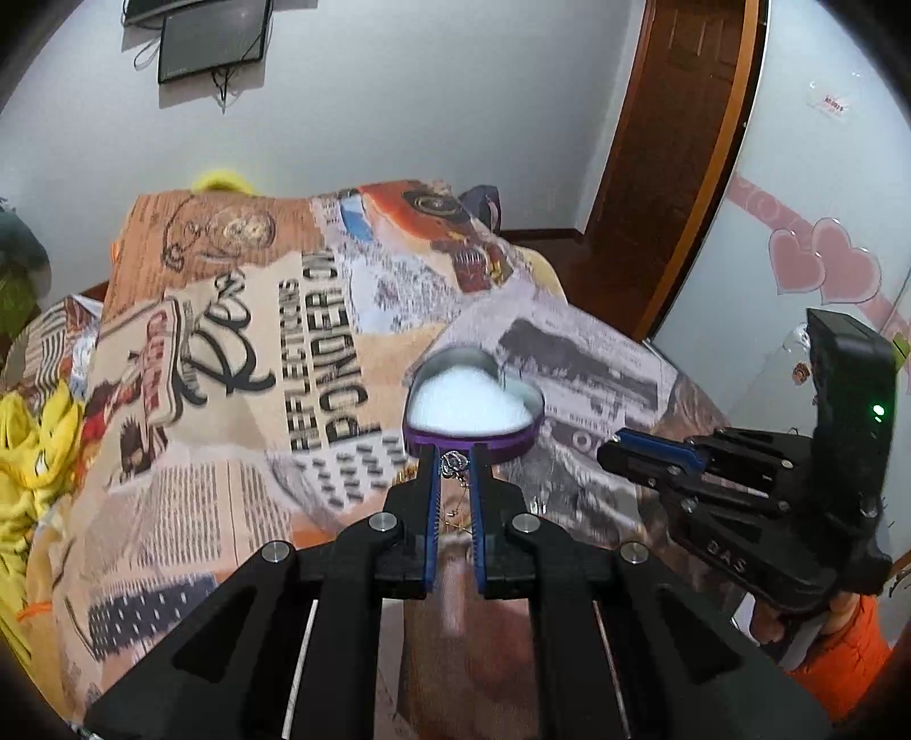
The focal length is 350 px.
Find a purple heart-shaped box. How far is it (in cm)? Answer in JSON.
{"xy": [507, 445], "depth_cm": 22.6}
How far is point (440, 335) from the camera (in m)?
0.34
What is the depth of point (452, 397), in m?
0.26
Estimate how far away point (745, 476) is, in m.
0.13
